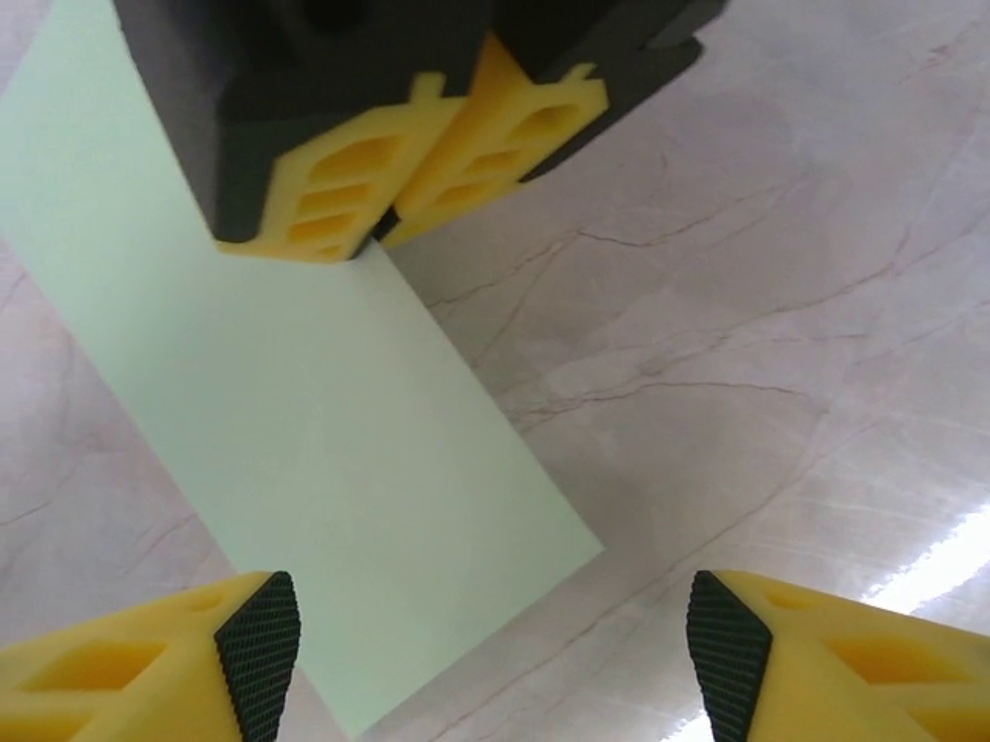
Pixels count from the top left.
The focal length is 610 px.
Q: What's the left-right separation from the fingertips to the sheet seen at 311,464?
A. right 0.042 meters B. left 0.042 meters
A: B
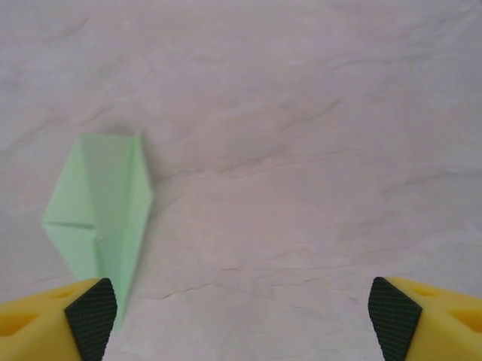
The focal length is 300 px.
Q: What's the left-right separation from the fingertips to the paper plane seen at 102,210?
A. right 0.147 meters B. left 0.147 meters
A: B
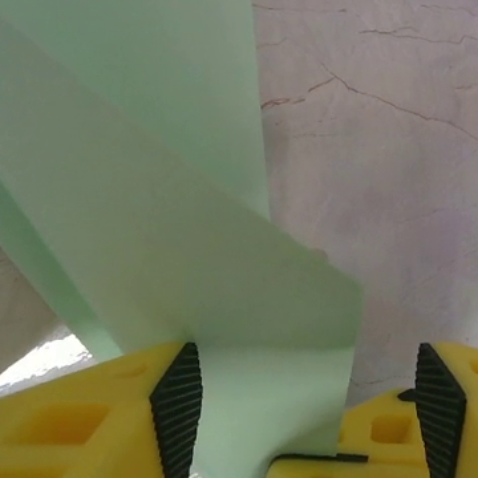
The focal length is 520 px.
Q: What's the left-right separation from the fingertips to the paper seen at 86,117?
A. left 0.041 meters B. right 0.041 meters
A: A
